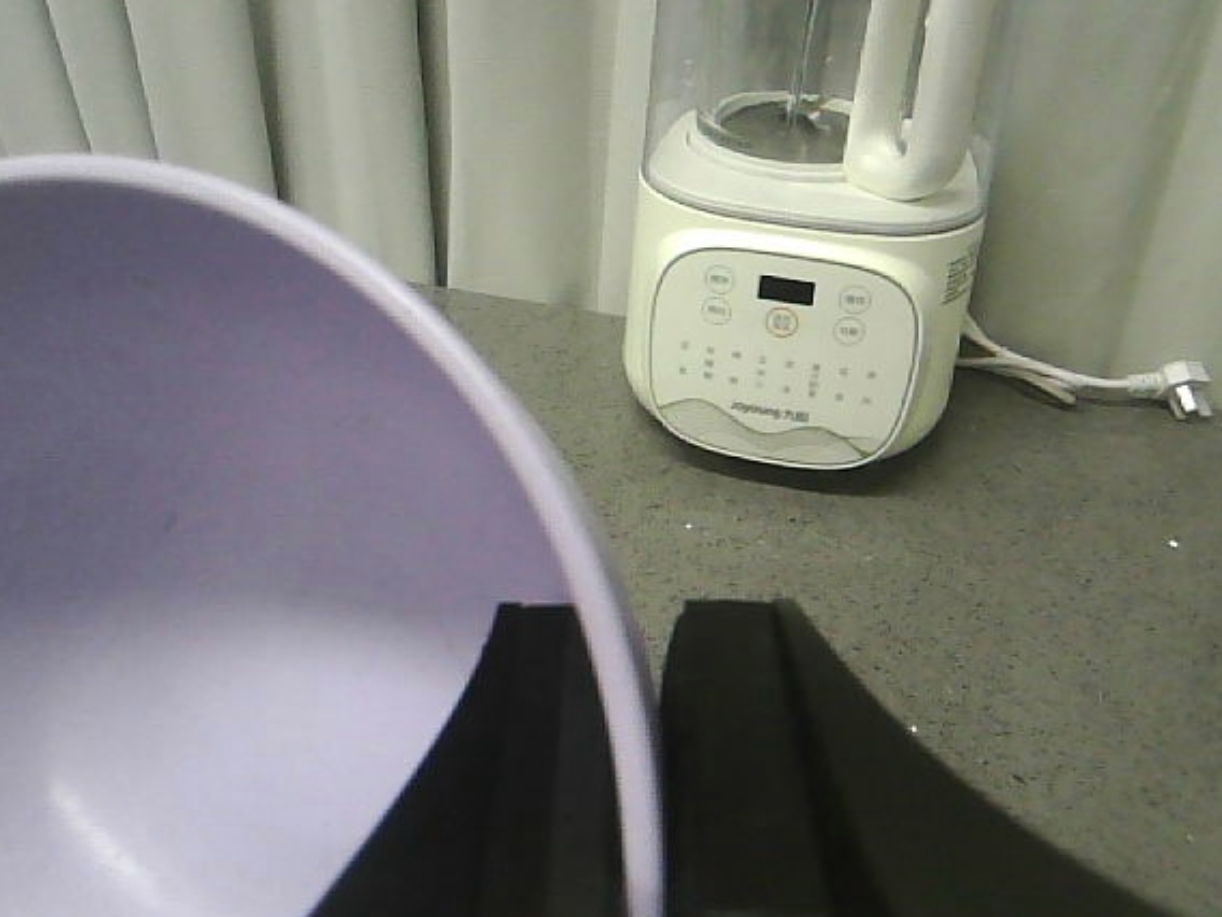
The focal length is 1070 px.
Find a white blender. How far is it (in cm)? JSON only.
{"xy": [829, 76], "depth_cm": 60.7}
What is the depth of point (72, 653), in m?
0.159
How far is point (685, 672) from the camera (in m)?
0.099
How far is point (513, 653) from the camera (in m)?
0.100
